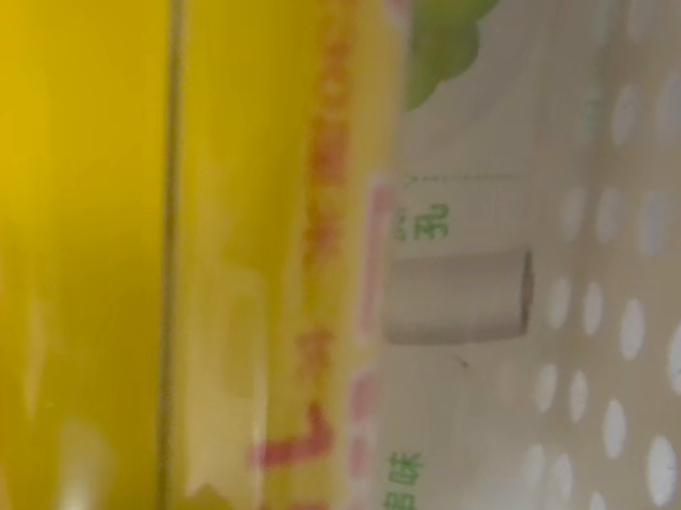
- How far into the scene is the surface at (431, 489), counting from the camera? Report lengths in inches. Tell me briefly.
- Around 5.0 inches.
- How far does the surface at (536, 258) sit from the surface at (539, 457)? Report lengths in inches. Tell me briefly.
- It's about 1.3 inches.
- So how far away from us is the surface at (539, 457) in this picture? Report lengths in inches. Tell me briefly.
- The depth is 5.1 inches.
